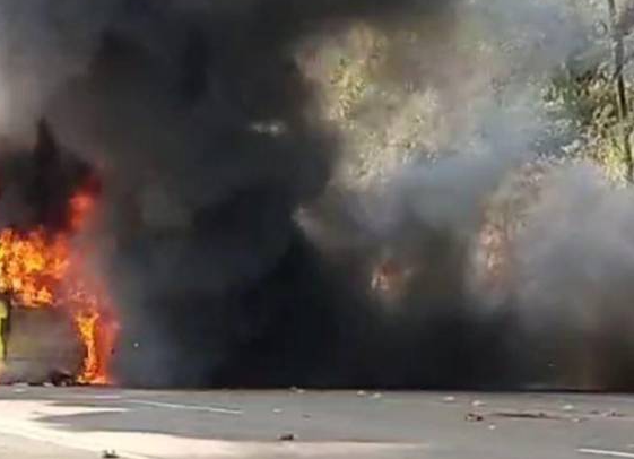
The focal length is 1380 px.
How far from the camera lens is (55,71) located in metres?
26.5

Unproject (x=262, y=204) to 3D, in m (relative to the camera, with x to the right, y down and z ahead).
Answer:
(-1.07, -0.50, 27.20)

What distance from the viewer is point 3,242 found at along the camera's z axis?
2887cm

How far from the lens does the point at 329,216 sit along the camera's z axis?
28663 millimetres

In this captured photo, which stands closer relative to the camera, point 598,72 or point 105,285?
point 105,285

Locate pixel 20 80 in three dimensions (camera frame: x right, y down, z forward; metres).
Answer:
(-5.83, -2.93, 27.02)

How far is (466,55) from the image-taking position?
32.1 meters

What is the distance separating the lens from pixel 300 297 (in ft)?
91.0

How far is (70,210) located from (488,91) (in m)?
10.7

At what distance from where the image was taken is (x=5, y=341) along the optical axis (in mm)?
28096

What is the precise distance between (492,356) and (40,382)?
9100 millimetres

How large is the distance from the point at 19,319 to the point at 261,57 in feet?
24.0

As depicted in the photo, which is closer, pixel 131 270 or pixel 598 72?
pixel 131 270

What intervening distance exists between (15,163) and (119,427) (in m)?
15.4

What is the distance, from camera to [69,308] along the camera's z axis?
93.5 ft

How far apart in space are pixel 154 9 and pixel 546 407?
519 inches

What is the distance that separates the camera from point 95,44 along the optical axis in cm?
2673

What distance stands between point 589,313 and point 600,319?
11.7 inches

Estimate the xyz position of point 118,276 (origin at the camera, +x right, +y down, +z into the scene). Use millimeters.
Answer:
(-3991, 941, 27583)

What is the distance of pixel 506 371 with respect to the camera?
2620 centimetres

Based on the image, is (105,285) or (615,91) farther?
(615,91)
